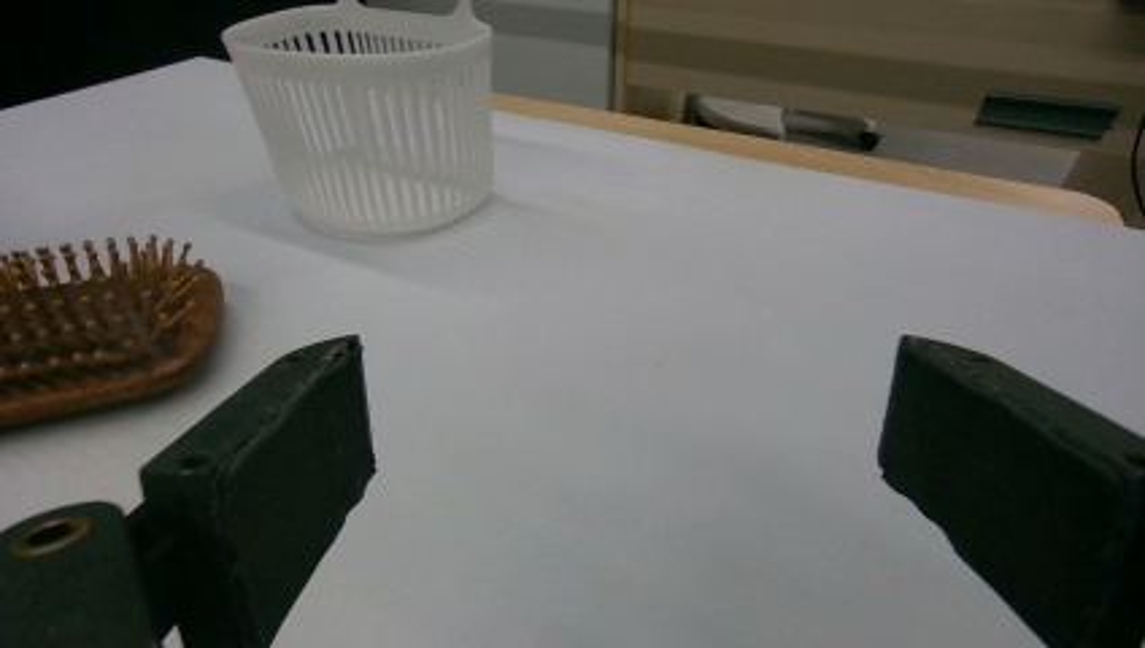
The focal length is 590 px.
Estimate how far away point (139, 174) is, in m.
0.388
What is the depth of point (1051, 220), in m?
0.329
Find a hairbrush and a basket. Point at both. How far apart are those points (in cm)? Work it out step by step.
Hairbrush: pixel (109, 330), depth ≈ 22.3 cm
Basket: pixel (363, 76), depth ≈ 26.3 cm
Gap in the image plane ≈ 14.1 cm
Depth gap = 26.3 − 22.3 = 4.0 cm
Total distance = √(gap in the image plane² + depth gap²) = √(14.1² + 4.0²) = 14.7 cm
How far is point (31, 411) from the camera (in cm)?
20.6
